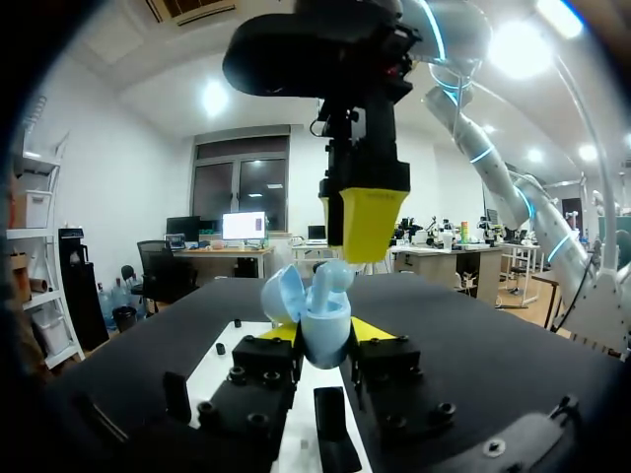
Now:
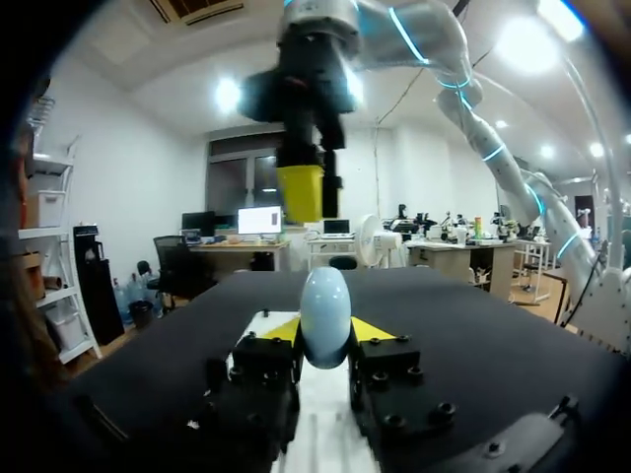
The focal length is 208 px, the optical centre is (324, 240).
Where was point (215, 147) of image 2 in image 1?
[201, 150]
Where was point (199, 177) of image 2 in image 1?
[185, 181]
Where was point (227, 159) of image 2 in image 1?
[213, 163]
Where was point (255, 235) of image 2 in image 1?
[239, 240]
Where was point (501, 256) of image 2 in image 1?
[488, 260]
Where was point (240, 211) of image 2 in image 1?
[224, 216]
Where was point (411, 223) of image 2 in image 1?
[396, 228]
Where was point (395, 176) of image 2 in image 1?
hidden
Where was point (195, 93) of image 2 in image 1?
[183, 95]
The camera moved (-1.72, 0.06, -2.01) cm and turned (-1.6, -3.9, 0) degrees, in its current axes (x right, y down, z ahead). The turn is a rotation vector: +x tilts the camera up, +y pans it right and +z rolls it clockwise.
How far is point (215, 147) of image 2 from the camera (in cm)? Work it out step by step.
In image 1: (201, 150)
Lens distortion: too large to triangulate
Depth ≈ 286.7 cm
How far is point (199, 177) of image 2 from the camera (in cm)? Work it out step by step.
In image 1: (185, 181)
Lens distortion: too large to triangulate
Depth ≈ 285.3 cm
